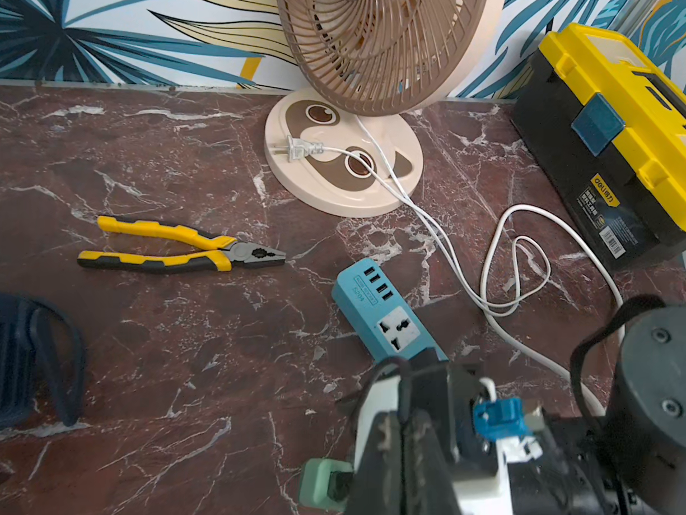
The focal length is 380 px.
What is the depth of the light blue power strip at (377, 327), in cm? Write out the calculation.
Actual span ≈ 5.9 cm
Opposite edges: (360, 340), (409, 304)
Span in pixels = sqrt((409 - 360)^2 + (340 - 304)^2) = 61 px
Depth = focal length * actual span / span in pixels = 380 * 5.9 / 61 = 36.8 cm
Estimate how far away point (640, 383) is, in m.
0.140
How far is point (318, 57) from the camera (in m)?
0.381
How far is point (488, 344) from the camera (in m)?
0.432
